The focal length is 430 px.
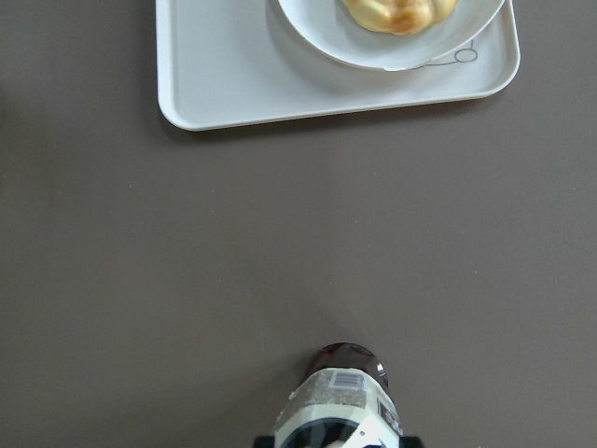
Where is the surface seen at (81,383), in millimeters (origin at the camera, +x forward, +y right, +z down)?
(372, -188, 139)

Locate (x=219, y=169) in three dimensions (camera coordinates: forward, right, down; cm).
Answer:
(38.1, -7.1, -4.7)

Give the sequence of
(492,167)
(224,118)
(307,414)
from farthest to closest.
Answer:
(224,118) > (492,167) > (307,414)

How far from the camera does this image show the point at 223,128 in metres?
0.385

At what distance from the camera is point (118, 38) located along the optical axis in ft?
1.344

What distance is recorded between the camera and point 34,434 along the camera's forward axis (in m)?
0.371

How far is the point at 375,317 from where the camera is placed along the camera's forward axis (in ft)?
1.142

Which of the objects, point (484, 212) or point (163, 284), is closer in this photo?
point (484, 212)

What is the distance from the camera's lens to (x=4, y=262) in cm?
39.5

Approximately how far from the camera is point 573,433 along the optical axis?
320 mm

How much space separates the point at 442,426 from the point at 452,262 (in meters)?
0.126

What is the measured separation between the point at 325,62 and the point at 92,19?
232 millimetres

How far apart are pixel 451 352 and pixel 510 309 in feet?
0.188

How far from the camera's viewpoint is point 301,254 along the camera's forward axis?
0.362 m

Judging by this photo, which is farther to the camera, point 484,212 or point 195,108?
point 195,108

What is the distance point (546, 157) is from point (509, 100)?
55mm

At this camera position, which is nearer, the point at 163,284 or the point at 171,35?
the point at 163,284

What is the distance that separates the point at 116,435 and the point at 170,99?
0.965 feet

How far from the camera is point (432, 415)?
1.094ft

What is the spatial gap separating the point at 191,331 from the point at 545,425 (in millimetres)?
286

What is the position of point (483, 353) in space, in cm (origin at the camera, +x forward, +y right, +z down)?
(33.5, 14.3, 10.1)

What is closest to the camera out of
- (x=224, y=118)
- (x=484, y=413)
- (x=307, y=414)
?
(x=307, y=414)

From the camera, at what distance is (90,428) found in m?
0.366
